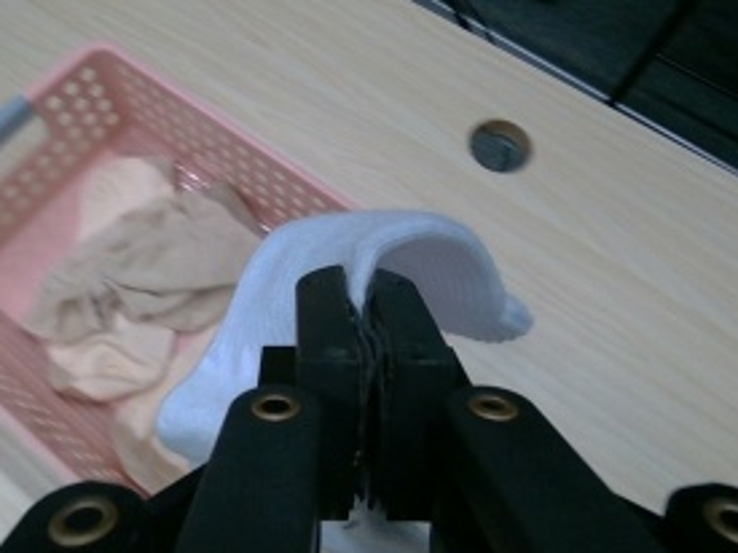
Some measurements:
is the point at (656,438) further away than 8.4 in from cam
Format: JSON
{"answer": true}
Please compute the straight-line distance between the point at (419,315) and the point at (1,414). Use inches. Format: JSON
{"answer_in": 10.8}
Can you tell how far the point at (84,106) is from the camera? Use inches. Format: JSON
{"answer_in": 15.1}
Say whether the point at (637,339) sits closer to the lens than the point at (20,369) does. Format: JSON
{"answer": false}
